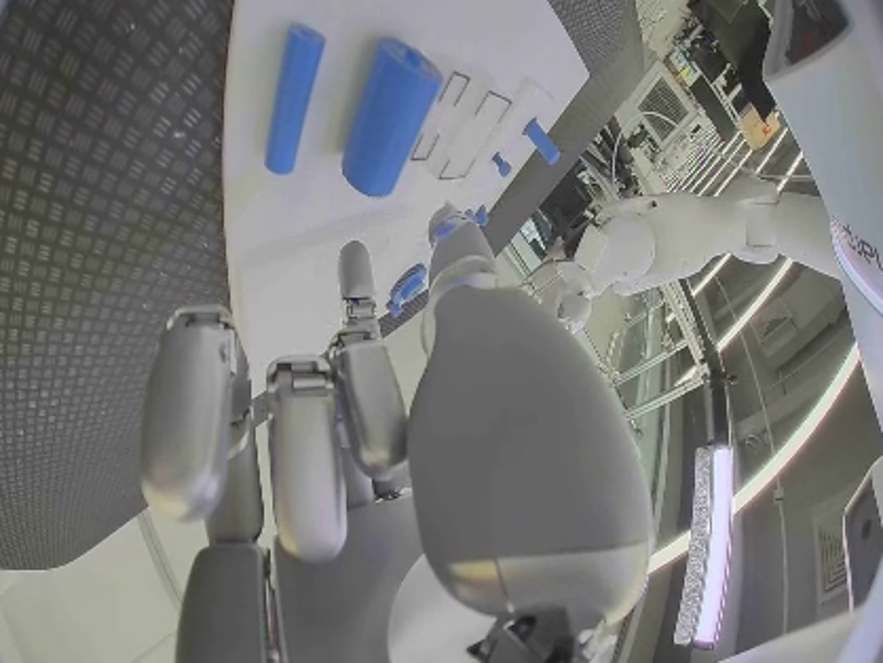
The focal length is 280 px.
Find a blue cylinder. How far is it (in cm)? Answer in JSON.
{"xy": [402, 85], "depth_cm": 10.3}
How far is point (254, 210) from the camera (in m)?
0.134
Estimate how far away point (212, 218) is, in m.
0.119
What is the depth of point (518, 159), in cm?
33.3
